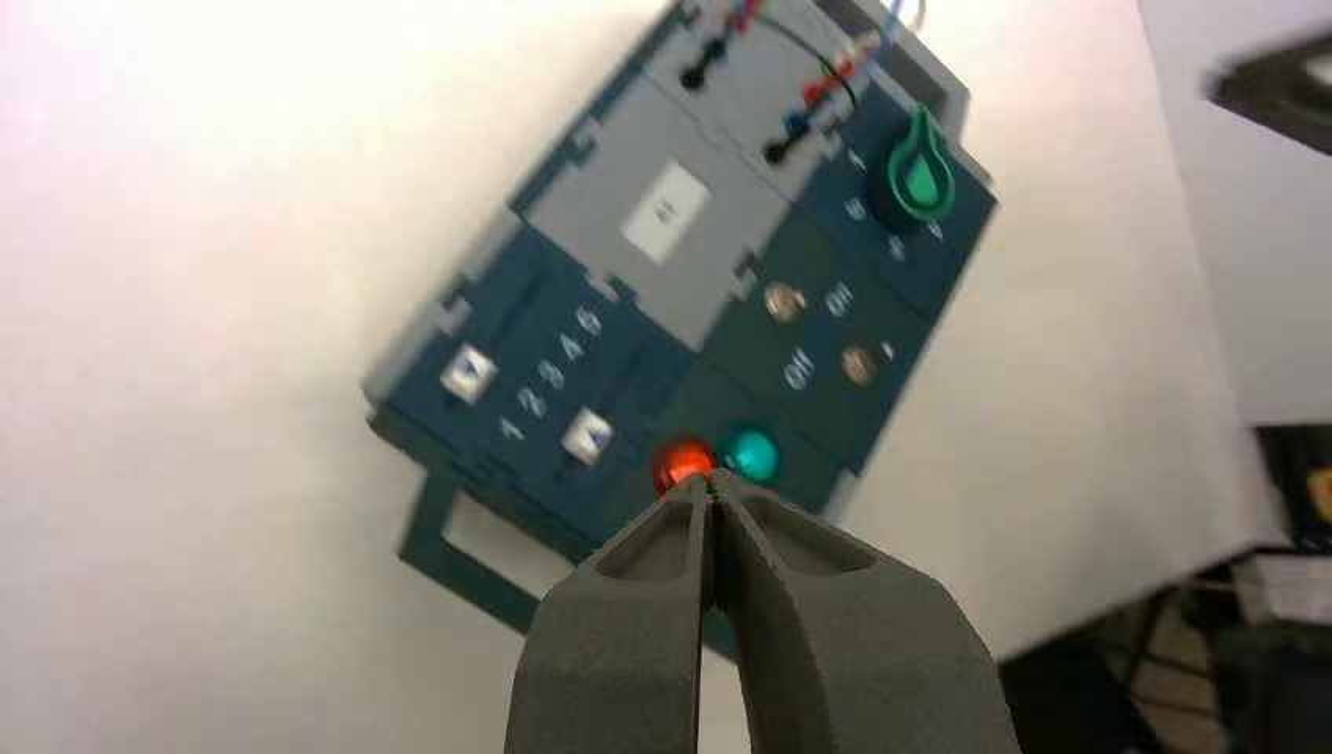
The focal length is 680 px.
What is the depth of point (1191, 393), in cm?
58.7
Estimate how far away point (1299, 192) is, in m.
0.55
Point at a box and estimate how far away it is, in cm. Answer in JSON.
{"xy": [520, 362], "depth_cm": 29.5}
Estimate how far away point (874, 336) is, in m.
0.36
